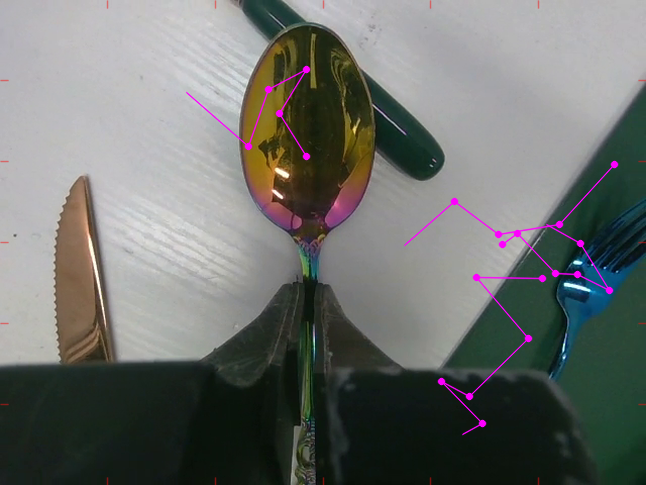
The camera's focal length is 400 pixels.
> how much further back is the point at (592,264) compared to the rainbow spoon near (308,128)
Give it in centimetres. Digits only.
3.4
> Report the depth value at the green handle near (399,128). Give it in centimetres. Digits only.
13.1
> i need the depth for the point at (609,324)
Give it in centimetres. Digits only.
16.1
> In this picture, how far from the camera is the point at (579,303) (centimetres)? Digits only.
15.4
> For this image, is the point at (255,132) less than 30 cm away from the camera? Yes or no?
Yes.
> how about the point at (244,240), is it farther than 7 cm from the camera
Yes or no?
Yes.
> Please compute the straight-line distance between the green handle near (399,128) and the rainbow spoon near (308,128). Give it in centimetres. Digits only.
3.3
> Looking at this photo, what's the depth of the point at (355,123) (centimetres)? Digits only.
11.9
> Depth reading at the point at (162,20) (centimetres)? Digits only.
12.5
